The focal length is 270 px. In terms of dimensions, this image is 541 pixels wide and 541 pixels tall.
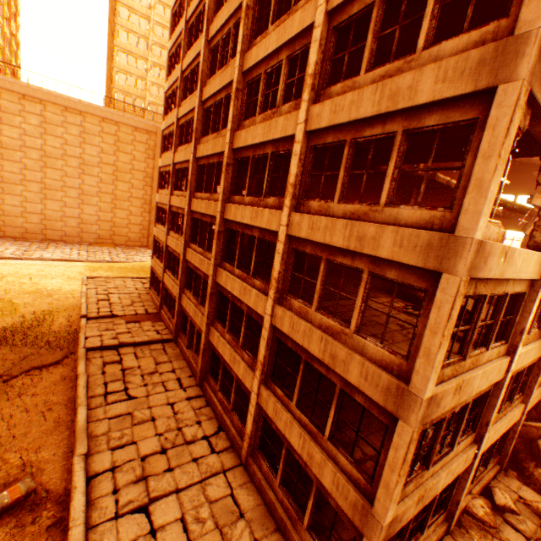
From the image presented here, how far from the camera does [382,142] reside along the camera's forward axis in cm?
848

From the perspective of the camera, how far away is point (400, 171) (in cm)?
569

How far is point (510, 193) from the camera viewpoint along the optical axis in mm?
23344

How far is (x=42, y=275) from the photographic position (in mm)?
25328

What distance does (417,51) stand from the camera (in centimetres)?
538

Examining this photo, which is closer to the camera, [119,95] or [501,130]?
[501,130]

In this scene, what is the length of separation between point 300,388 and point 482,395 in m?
5.43

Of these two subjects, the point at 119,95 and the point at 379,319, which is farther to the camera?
the point at 119,95

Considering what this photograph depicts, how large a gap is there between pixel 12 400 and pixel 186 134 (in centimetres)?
1714

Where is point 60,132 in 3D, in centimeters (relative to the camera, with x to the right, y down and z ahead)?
(-2691, -1771, 3466)

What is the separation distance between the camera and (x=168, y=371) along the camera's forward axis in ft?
49.1

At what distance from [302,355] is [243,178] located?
843 centimetres

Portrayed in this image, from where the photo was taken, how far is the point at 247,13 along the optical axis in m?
10.8

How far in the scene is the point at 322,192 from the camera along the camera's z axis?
71.5ft

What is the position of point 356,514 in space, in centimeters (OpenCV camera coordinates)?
(195, 553, 613)

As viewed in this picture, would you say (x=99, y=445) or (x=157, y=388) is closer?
(x=99, y=445)

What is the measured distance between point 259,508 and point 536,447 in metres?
12.3

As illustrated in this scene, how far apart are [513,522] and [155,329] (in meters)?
20.1

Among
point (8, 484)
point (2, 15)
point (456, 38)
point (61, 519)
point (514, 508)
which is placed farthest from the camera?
point (2, 15)

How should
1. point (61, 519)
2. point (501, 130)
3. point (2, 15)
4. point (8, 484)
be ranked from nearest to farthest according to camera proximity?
point (501, 130) → point (61, 519) → point (8, 484) → point (2, 15)

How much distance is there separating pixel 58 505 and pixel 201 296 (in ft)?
30.3

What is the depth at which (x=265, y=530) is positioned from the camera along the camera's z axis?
818 cm

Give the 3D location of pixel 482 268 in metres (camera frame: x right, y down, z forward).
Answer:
(3.86, -0.04, 4.93)
